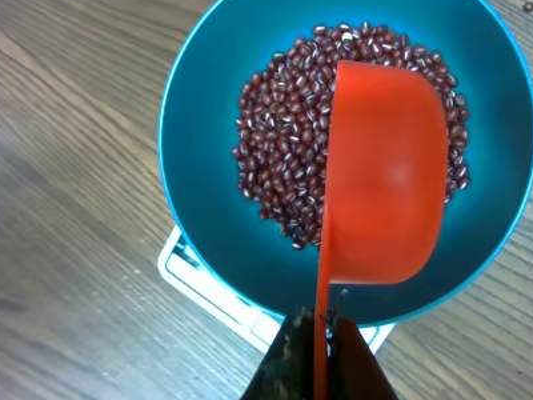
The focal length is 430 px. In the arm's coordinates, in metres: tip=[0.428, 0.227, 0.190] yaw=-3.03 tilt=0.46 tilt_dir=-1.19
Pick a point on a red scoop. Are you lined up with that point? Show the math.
Red scoop: at (388, 182)
Spot straight below the gripper: (371, 238)
Gap right in the image ~ 0.013 m
Gap up in the image ~ 0.035 m
Image right, in the arm's axes = (cos(yaw), sin(yaw)) = (cos(-3.03), sin(-3.03)) = (-0.994, -0.111)
Image up, in the arm's axes = (-sin(yaw), cos(yaw)) = (0.111, -0.994)
Move = gap right * image right + gap up * image up = 0.013 * (-0.994, -0.111) + 0.035 * (0.111, -0.994) = (-0.009, -0.036) m
Goal = tip + move = (0.428, 0.227) + (-0.009, -0.036) = (0.419, 0.191) m
Length of the move = sqrt((-0.009)**2 + (-0.036)**2) = 0.037 m
Lined up (within 0.02 m)? 0.037 >= 0.02, so no
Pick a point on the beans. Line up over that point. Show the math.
Beans: at (275, 156)
Spot straight below the gripper: (371, 238)
Gap right in the image ~ -0.050 m
Gap up in the image ~ 0.050 m
Image right, in the arm's axes = (cos(yaw), sin(yaw)) = (cos(-3.03), sin(-3.03)) = (-0.994, -0.111)
Image up, in the arm's axes = (-sin(yaw), cos(yaw)) = (0.111, -0.994)
Move = gap right * image right + gap up * image up = -0.050 * (-0.994, -0.111) + 0.050 * (0.111, -0.994) = (0.055, -0.044) m
Goal = tip + move = (0.428, 0.227) + (0.055, -0.044) = (0.483, 0.183) m
Length of the move = sqrt(0.055**2 + (-0.044)**2) = 0.070 m
Lined up before the move (within 0.02 m)? 0.070 >= 0.02, so no
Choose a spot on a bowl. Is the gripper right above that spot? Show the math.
Bowl: at (195, 102)
Spot straight below the gripper: (371, 238)
Gap right in the image ~ -0.083 m
Gap up in the image ~ 0.076 m
Image right, in the arm's axes = (cos(yaw), sin(yaw)) = (cos(-3.03), sin(-3.03)) = (-0.994, -0.111)
Image up, in the arm's axes = (-sin(yaw), cos(yaw)) = (0.111, -0.994)
Move = gap right * image right + gap up * image up = -0.083 * (-0.994, -0.111) + 0.076 * (0.111, -0.994) = (0.091, -0.066) m
Goal = tip + move = (0.428, 0.227) + (0.091, -0.066) = (0.519, 0.161) m
Length of the move = sqrt(0.091**2 + (-0.066)**2) = 0.112 m
Lined up (within 0.02 m)? 0.112 >= 0.02, so no
